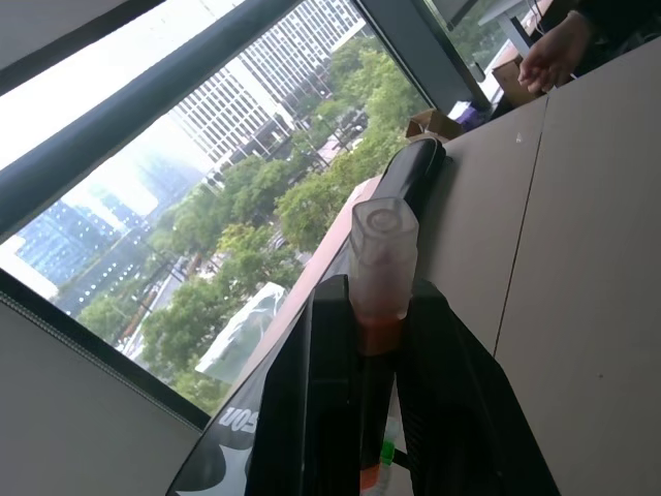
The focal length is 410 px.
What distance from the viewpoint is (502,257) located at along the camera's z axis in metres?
0.34

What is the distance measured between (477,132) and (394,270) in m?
0.56

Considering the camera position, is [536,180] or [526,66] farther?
[526,66]

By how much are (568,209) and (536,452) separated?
0.32 meters

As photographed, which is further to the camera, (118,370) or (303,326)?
(118,370)

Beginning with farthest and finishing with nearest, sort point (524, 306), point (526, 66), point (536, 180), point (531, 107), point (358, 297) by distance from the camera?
point (526, 66) > point (531, 107) > point (536, 180) > point (524, 306) > point (358, 297)

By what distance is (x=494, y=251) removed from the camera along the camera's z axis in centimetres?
35.1

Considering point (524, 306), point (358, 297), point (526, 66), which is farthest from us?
point (526, 66)

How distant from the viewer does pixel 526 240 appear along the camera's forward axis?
33.6 cm

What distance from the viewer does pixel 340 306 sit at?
0.08 metres

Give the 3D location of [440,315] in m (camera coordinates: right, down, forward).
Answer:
(0.020, 0.012, 0.075)

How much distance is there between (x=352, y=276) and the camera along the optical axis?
0.252 ft

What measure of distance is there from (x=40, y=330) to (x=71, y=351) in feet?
0.24

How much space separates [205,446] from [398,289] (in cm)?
36.8

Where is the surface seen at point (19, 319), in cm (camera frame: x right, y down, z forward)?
(-63.0, 14.2, 81.4)

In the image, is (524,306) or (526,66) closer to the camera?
(524,306)

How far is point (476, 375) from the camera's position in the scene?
0.07 m

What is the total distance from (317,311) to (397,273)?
0.65 inches

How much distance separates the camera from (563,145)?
1.314 feet

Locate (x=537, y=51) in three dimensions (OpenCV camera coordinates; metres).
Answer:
(0.391, -0.377, 0.760)

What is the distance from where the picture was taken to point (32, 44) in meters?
0.82

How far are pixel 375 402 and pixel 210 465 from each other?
31.7 centimetres

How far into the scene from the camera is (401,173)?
0.57 m
